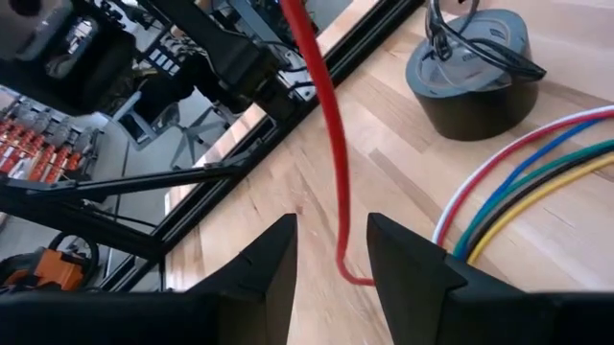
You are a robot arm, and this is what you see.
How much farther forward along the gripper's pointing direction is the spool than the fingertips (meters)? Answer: Roughly 0.181 m
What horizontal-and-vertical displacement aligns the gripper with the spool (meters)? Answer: 0.139 m to the right, 0.008 m up
